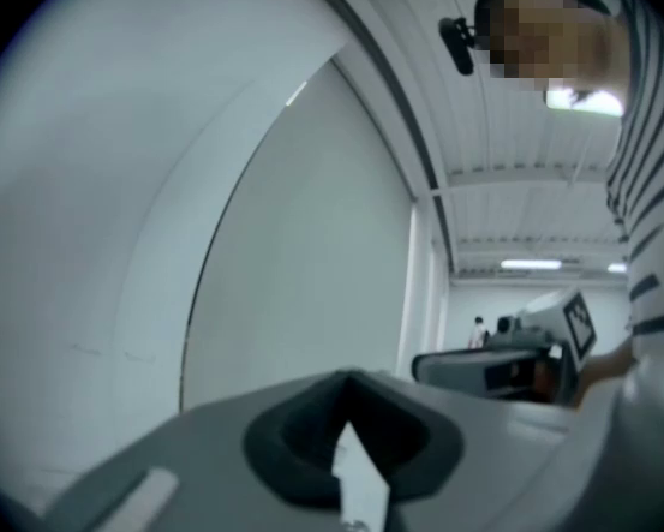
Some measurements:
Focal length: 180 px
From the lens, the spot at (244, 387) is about 384 mm away.
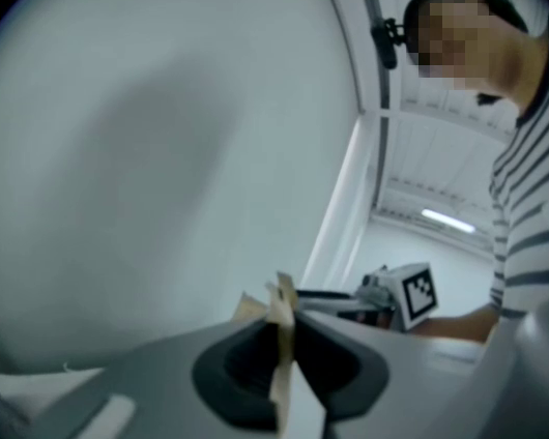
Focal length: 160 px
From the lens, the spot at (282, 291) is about 99 mm away.
